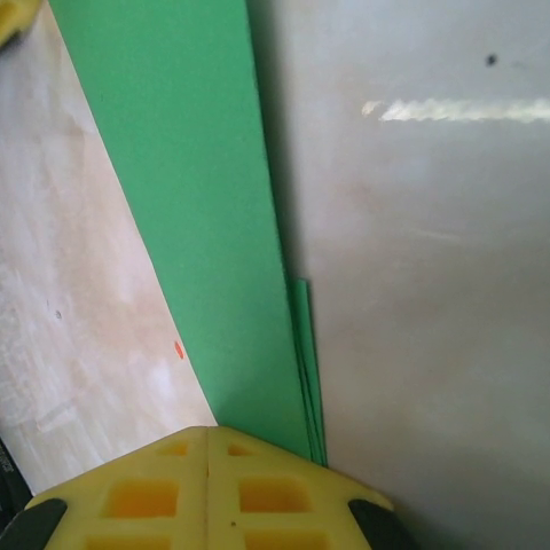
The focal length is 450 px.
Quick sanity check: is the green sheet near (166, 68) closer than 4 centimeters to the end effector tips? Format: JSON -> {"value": false}
